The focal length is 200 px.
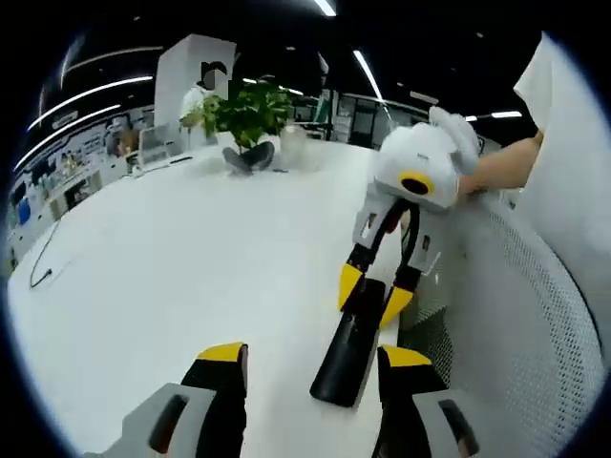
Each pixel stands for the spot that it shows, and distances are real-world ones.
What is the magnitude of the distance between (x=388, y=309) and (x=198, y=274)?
0.228 metres

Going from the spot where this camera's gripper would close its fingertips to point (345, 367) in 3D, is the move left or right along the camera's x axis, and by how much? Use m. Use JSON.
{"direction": "right", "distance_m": 0.027}

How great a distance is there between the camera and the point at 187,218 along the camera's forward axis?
12.96 inches

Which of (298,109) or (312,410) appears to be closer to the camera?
(312,410)

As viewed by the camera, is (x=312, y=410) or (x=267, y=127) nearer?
(x=312, y=410)

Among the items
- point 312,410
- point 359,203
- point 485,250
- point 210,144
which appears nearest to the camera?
point 312,410

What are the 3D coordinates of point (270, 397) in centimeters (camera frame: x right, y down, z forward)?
(-3.8, 12.4, 12.9)

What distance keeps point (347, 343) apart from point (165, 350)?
0.586 feet

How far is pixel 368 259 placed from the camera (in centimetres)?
18.6

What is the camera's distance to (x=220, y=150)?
35.95 inches

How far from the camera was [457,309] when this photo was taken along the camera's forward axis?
181 mm

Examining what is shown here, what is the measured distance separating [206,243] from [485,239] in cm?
38.2

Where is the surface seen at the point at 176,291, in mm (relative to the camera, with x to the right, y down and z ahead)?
(-170, 54, 198)

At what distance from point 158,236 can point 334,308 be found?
31.7cm

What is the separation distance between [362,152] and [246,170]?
889 mm

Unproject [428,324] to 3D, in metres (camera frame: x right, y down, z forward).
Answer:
(0.135, 0.094, 0.203)

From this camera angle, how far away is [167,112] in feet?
5.535

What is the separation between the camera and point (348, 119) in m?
5.419

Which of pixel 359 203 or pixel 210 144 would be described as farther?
pixel 210 144

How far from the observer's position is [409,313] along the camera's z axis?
229 mm

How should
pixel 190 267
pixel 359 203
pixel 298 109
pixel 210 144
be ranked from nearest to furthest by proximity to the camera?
1. pixel 190 267
2. pixel 359 203
3. pixel 210 144
4. pixel 298 109

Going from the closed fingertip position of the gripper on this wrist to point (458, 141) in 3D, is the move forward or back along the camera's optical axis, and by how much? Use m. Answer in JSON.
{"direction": "back", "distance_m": 0.021}

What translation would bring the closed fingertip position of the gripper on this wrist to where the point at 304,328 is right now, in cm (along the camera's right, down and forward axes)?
(-1.0, 3.1, 6.6)

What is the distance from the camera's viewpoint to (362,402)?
5.16 inches

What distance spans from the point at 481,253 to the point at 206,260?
35.1 centimetres

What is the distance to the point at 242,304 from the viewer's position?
204mm

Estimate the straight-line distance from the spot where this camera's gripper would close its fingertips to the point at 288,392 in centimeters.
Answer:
7.5
